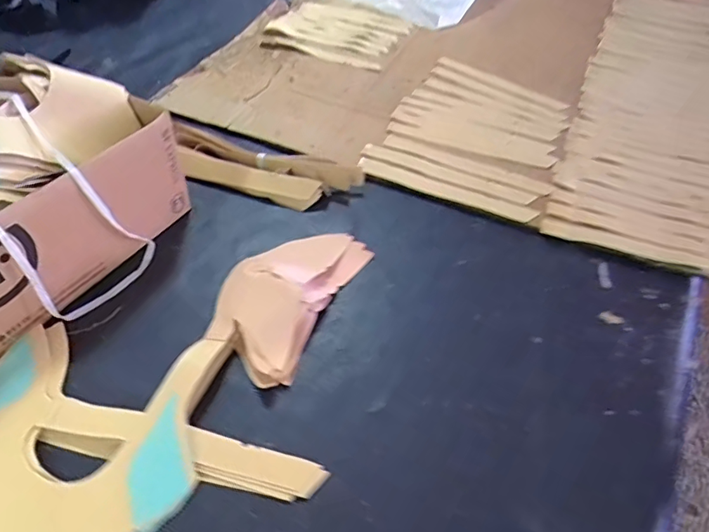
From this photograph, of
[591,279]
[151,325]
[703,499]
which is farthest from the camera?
[703,499]

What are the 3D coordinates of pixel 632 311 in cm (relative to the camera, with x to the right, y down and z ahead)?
(22.3, 3.6, 39.6)

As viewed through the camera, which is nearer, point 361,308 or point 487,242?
point 361,308

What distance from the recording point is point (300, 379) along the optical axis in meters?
0.345

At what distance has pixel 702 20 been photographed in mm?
657

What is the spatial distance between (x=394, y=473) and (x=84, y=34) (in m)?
0.681

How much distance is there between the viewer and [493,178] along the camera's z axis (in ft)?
1.603

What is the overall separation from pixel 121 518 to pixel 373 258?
0.252m

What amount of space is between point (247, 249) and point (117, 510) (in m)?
0.214

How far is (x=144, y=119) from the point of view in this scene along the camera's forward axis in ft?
1.295

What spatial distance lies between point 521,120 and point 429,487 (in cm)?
40.7

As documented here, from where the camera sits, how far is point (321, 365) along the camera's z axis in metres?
0.354

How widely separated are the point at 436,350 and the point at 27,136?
0.325 m

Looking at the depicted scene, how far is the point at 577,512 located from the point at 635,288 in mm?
197

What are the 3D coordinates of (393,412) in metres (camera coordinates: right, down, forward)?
(0.026, 0.099, 0.333)

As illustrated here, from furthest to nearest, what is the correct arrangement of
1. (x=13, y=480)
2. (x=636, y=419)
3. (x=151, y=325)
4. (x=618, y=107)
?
(x=618, y=107), (x=151, y=325), (x=636, y=419), (x=13, y=480)

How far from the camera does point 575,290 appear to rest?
40.9 cm

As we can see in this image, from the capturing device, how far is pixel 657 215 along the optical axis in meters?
0.459

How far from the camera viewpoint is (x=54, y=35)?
0.662 m

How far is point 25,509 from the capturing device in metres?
0.279

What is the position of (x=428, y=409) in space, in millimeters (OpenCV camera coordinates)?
(50, 97, 333)

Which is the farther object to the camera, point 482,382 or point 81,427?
point 482,382

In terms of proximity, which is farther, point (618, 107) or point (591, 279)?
point (618, 107)
